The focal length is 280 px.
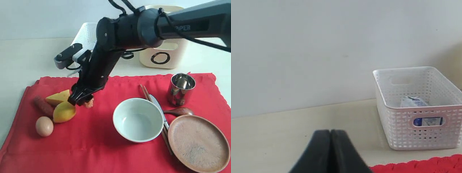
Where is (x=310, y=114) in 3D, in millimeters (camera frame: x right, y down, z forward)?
(-78, 61, 596)

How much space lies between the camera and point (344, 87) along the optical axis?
629 millimetres

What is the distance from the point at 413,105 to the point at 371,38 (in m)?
0.17

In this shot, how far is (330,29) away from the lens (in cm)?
57.1

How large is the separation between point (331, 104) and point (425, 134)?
24.8 centimetres

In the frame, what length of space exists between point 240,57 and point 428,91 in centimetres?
39.3

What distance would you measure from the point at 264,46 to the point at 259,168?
0.808 ft

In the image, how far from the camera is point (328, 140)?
10.4 cm

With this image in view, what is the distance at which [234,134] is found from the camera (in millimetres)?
545

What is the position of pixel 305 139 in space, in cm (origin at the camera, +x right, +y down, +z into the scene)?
(-7.6, 9.6, 50.9)

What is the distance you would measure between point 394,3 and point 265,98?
33.9 cm

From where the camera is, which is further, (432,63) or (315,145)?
(432,63)

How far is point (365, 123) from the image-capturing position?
0.54 metres

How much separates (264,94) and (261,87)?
1.7 cm

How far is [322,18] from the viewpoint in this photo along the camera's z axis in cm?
56.0

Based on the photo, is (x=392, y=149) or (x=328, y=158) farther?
(x=392, y=149)

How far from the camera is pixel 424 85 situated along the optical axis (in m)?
0.59

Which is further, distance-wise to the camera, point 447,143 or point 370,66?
point 370,66

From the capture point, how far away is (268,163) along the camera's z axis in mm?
453

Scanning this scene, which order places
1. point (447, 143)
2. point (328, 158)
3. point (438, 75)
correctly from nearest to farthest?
point (328, 158) < point (447, 143) < point (438, 75)

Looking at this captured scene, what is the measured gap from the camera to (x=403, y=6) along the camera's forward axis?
0.58m

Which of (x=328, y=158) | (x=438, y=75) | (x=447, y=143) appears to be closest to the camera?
(x=328, y=158)

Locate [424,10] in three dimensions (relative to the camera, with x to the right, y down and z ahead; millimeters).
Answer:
(162, -159, 590)
